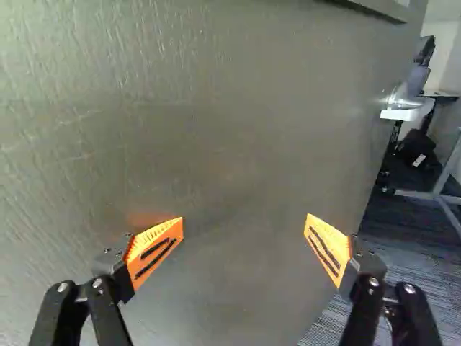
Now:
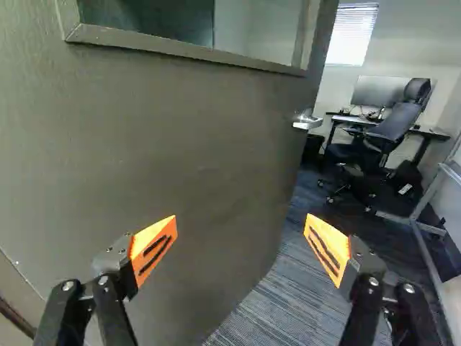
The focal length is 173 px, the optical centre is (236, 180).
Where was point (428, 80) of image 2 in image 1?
[431, 38]
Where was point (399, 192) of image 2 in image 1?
[413, 164]
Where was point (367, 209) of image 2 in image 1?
[384, 189]
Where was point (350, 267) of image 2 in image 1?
on the gripper
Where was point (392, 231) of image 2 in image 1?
[417, 210]
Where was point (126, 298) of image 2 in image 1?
on the gripper
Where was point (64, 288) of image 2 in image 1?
on the gripper
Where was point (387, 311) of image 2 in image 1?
on the gripper
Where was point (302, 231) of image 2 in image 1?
hidden
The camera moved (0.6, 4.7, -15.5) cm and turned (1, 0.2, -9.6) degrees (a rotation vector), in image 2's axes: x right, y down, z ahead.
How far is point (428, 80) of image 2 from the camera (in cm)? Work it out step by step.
Same point in image 1: (431, 38)
Lens distortion: too large to triangulate
Depth by eye ≈ 135.6 cm
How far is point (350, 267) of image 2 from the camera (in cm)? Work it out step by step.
Same point in image 1: it moves with the camera, so can't triangulate
Depth by eye ≈ 11.3 cm
